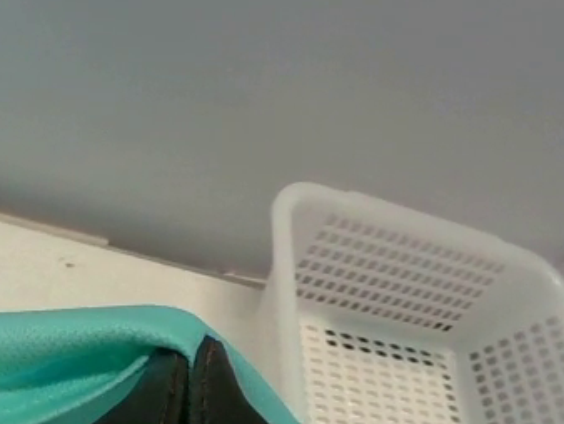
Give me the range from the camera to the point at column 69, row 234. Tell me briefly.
It's about 47.4 centimeters away.

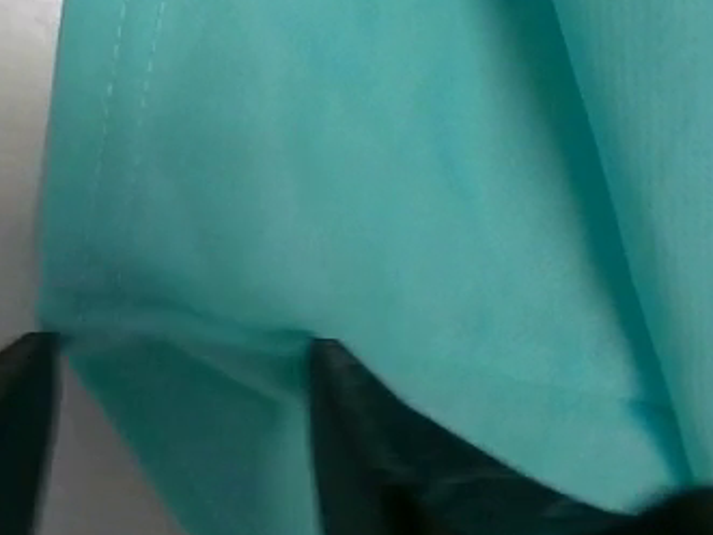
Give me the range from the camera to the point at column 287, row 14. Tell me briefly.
It's about 15.0 centimeters away.

